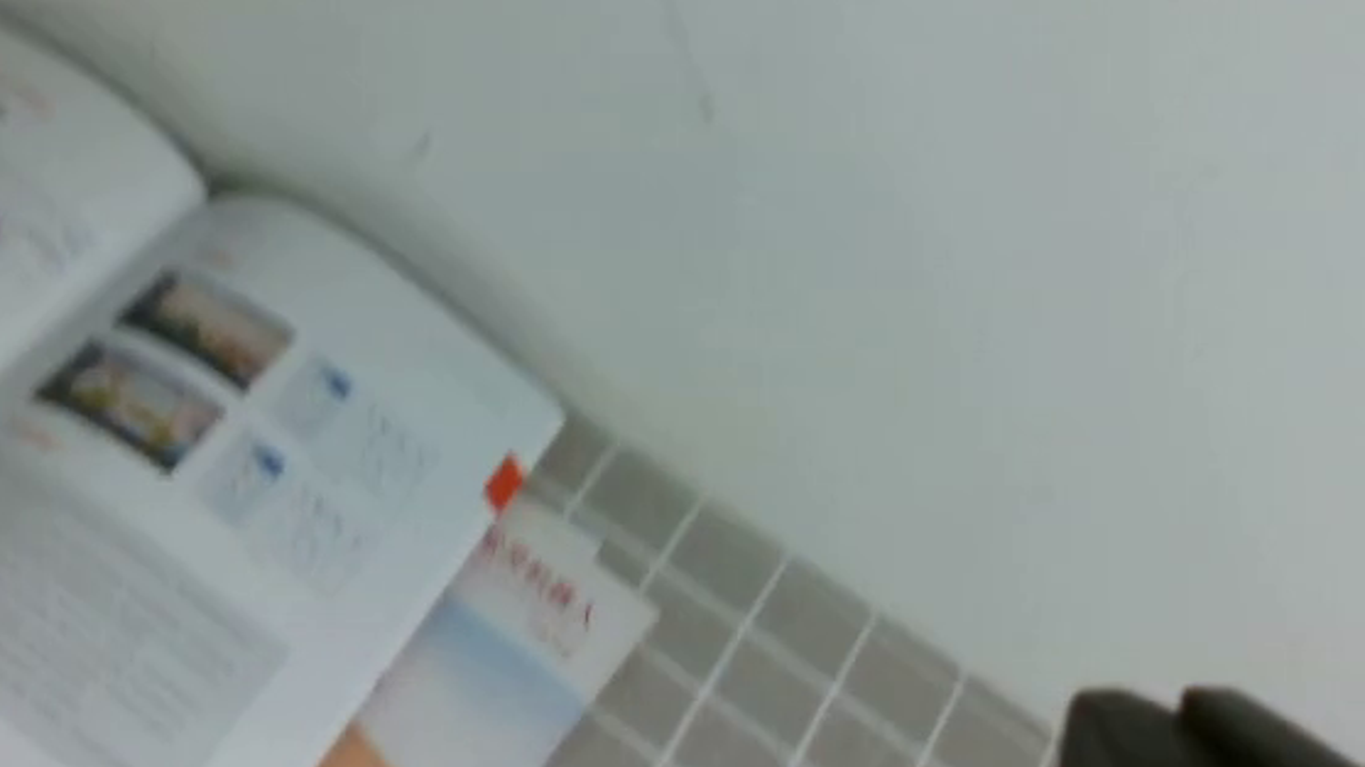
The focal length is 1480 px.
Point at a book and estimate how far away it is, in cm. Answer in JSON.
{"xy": [153, 459], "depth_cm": 58.6}
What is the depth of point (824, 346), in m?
0.59
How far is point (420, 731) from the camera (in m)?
0.58
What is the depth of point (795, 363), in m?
0.61
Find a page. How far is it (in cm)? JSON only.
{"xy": [131, 618], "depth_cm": 55.3}
